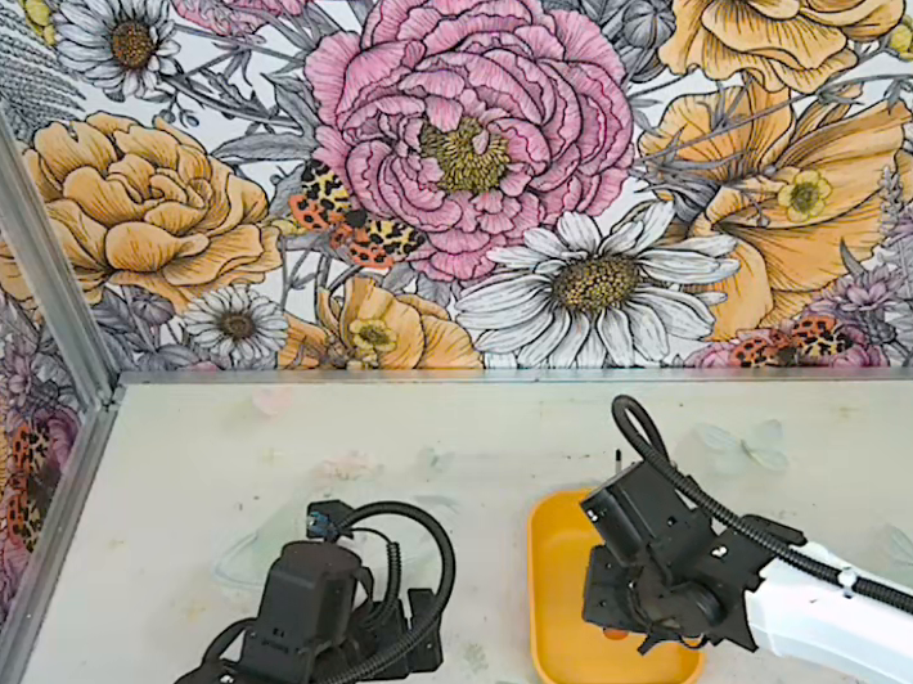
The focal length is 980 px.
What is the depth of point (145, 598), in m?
1.039
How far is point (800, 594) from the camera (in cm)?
59.5
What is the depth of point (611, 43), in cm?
95.2
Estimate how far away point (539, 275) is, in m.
1.163
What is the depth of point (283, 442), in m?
1.176
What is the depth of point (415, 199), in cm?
108.1
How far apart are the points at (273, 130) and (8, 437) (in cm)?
44.1
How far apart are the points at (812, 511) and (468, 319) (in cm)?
47.1
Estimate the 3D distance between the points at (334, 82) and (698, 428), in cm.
56.6
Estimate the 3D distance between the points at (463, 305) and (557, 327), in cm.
12.1
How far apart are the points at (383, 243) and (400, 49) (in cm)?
23.1
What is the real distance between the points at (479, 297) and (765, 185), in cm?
35.6
